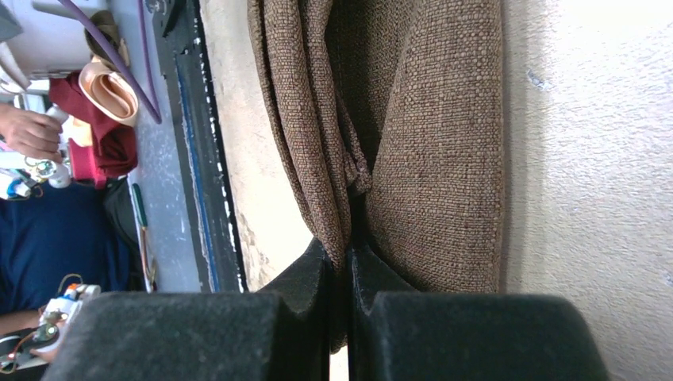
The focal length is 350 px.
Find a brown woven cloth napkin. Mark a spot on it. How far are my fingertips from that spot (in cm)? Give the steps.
Where the fingertips would meet: pixel (339, 231), depth ~ 15.0 cm
Brown woven cloth napkin: pixel (421, 136), depth ~ 9.8 cm
Ahead = object depth - fingertip depth = 9.8 - 15.0 = -5.2 cm
Right of the fingertips ~ 2.4 cm
Down from the fingertips ~ -3.2 cm
Distance = sqrt(ahead**2 + right**2 + down**2) = sqrt((-5.2)**2 + 2.4**2 + (-3.2)**2) = 6.6 cm
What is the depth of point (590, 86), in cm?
8.0
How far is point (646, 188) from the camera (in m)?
0.074
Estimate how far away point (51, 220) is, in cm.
84.1
